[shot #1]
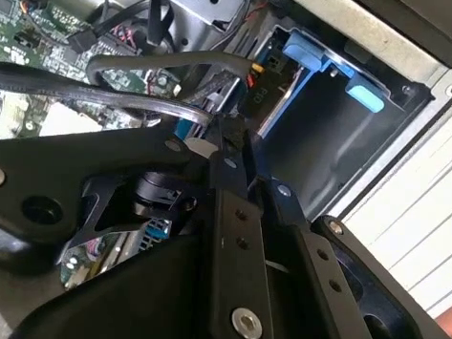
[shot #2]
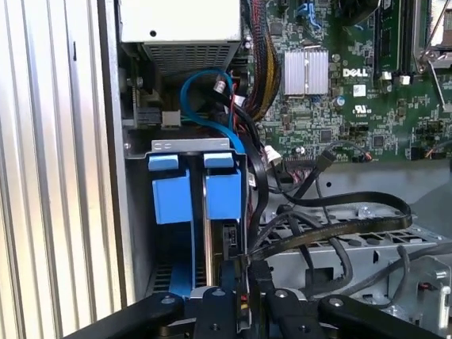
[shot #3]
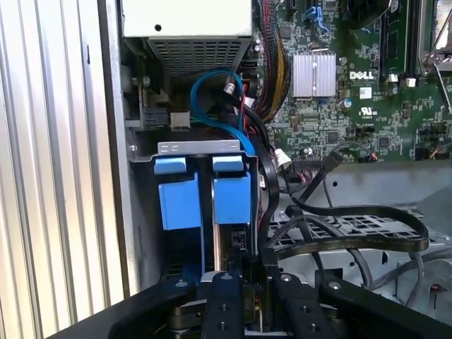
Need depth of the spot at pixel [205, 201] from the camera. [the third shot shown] It's about 0.165 m away.
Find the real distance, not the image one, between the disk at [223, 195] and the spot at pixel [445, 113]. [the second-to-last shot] Roughly 0.293 m in a straight line.
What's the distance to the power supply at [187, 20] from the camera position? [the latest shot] Roughly 0.132 m from the viewpoint.
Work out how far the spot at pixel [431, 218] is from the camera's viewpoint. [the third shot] Approximately 0.268 m.
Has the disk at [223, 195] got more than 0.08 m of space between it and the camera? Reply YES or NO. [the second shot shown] YES
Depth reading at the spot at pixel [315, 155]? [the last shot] 0.296 m or so.
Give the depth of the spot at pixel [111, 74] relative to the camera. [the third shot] It's roughly 0.130 m from the lens.
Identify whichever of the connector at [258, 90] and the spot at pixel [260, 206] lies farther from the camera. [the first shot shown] The connector at [258, 90] is more distant.
